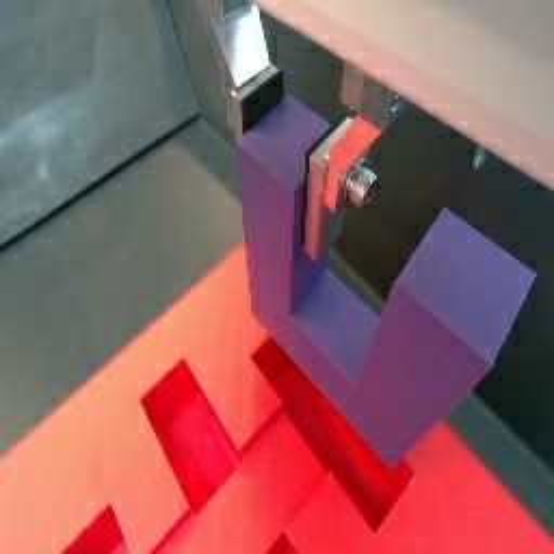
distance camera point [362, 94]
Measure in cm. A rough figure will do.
Around 10 cm

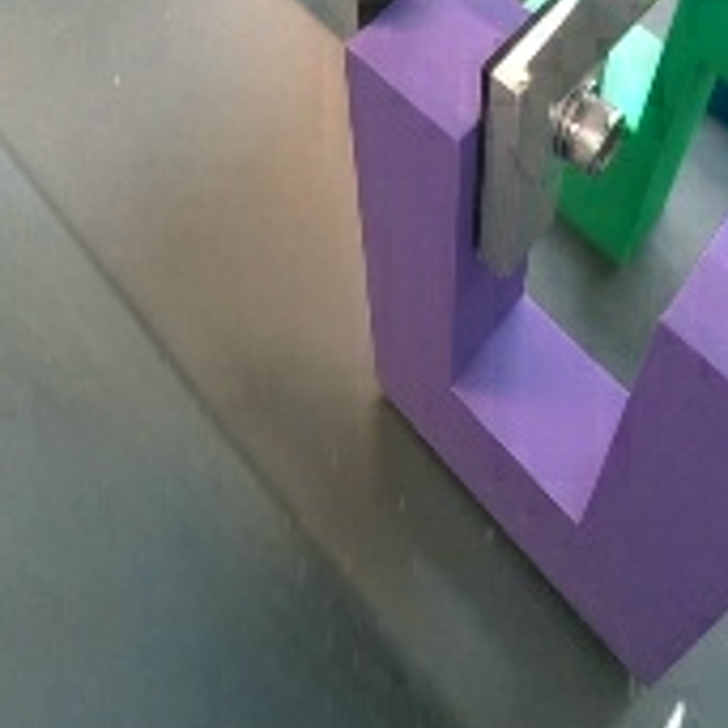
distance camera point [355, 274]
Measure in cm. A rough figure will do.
Around 23 cm

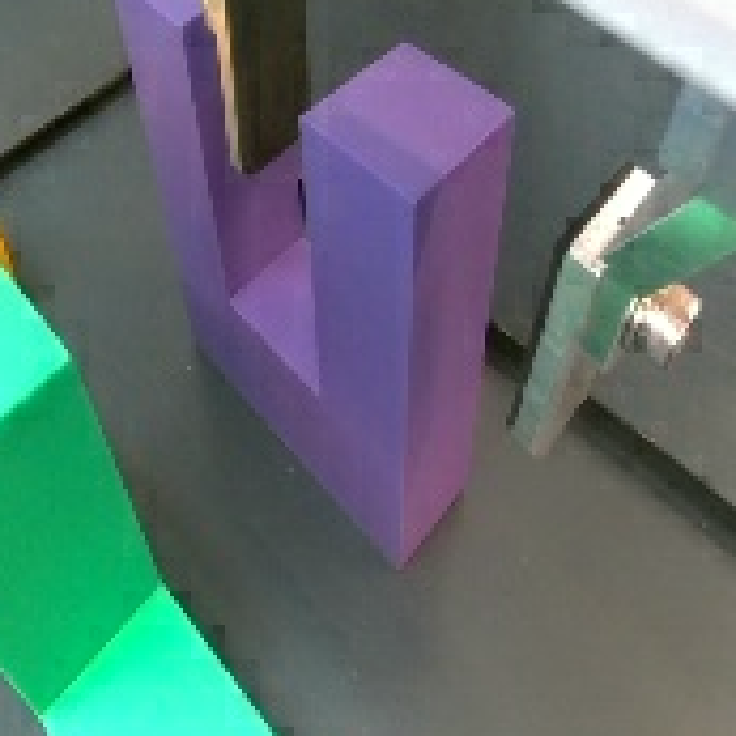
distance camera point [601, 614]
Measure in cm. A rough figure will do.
Around 19 cm

